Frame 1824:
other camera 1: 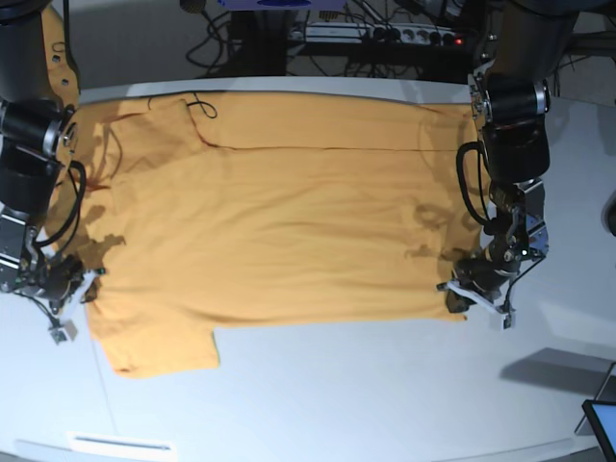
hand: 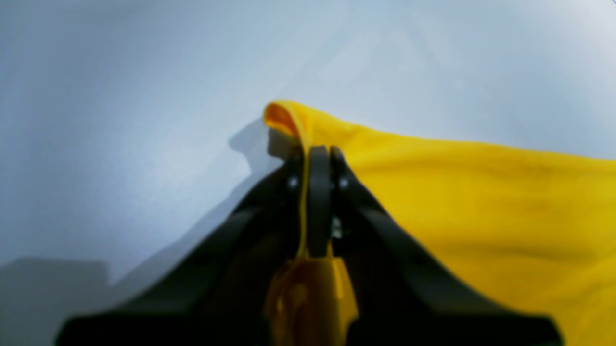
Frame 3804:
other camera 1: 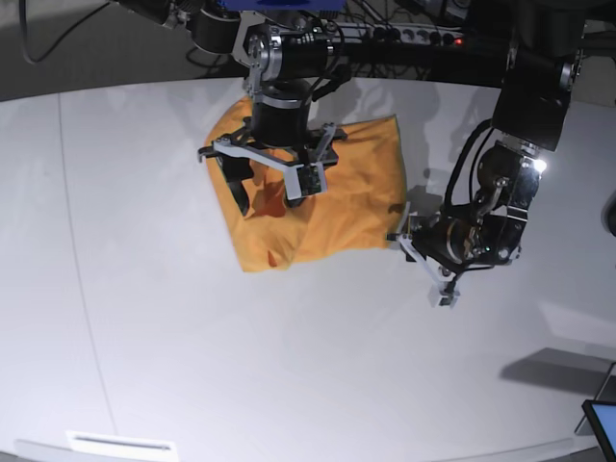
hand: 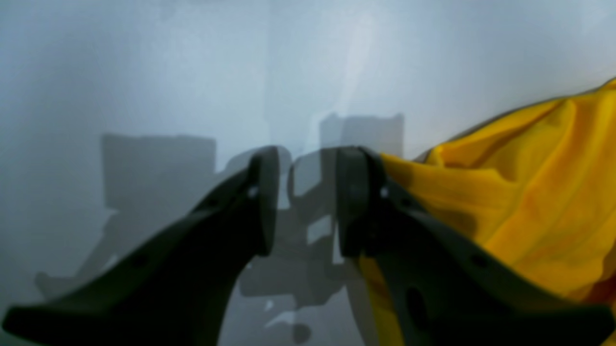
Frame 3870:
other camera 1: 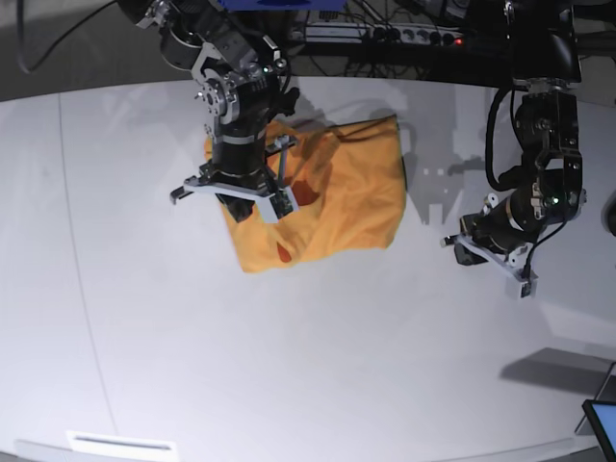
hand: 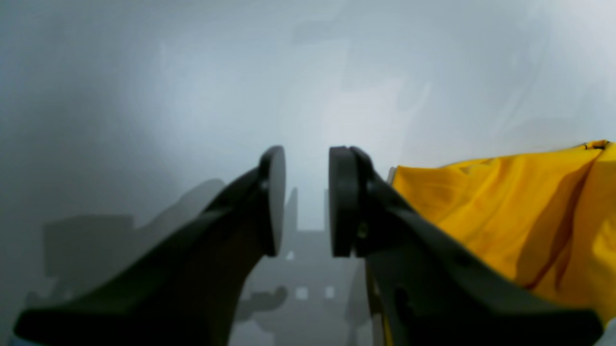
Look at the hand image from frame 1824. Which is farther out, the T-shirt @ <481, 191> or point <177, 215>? the T-shirt @ <481, 191>
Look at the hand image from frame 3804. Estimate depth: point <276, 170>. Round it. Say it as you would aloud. eleven centimetres
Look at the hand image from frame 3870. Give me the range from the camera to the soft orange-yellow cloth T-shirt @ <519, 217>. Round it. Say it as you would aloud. twenty-two centimetres
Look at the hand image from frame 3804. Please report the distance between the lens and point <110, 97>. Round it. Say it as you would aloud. ten centimetres
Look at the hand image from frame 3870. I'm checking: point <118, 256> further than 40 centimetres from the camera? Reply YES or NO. NO
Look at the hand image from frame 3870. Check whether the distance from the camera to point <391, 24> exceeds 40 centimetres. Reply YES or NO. NO
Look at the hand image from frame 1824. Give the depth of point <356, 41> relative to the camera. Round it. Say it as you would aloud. fifteen centimetres
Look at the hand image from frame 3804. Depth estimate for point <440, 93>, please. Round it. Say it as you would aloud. eleven centimetres
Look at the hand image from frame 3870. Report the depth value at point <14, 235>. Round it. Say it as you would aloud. seventeen centimetres
